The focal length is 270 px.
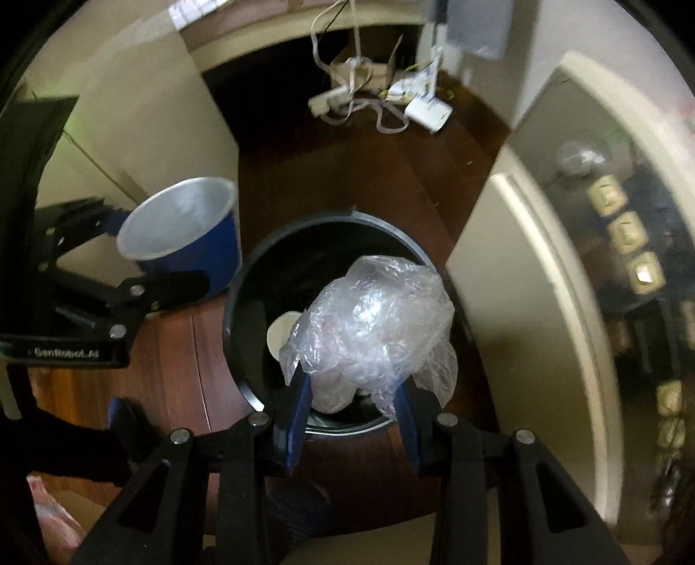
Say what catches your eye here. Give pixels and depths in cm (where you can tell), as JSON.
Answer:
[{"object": "round black trash bin", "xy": [243, 278], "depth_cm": 28.1}, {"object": "power strip", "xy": [330, 101], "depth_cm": 65.7}, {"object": "crumpled clear plastic bag", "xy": [374, 328]}]

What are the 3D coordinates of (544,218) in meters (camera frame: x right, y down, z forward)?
(0.183, -0.076, 0.193)

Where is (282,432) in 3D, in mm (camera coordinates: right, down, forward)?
(-21, 41, 73)

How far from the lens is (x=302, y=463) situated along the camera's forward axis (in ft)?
1.398

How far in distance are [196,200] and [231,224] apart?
0.050 metres

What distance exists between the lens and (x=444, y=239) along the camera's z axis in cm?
53.2

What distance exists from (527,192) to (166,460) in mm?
312

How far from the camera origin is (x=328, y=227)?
0.968 ft

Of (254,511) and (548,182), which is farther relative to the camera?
(548,182)

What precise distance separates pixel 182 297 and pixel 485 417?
1.652 ft

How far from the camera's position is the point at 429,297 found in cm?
11.5

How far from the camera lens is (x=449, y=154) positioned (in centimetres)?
60.5

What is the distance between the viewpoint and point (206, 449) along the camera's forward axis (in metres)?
0.064

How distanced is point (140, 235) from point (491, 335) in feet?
1.423

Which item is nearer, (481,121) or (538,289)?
(538,289)

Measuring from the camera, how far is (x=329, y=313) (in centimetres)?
11.3

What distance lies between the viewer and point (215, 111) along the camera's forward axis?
1.724 ft
